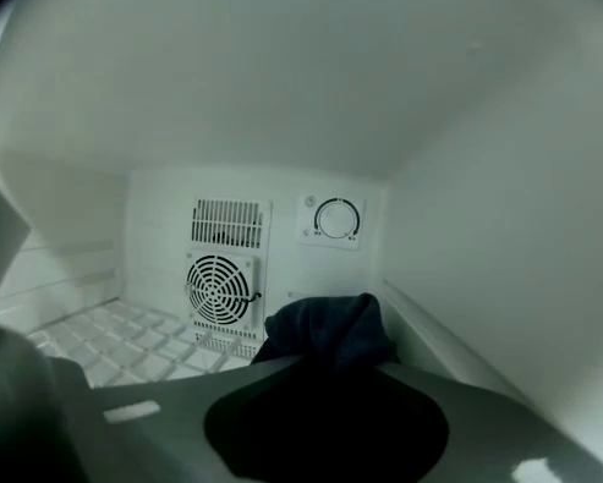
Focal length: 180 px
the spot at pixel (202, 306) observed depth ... 0.203 meters.
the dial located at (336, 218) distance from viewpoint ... 0.184 meters.
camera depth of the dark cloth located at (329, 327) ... 0.095 meters.
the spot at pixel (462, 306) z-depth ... 0.056 meters.
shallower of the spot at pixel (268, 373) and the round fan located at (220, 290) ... The spot at pixel (268, 373).
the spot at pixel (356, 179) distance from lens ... 0.173 meters.
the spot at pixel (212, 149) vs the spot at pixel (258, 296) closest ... The spot at pixel (212, 149).
